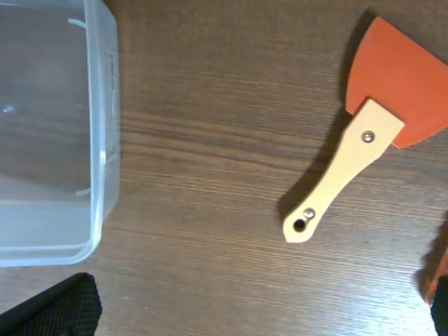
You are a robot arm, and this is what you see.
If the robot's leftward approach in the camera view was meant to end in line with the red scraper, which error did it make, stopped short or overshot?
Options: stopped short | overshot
overshot
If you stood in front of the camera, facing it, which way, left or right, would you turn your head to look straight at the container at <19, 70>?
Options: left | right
right
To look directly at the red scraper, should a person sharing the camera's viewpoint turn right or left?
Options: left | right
right
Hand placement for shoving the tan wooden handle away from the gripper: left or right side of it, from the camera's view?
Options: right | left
left
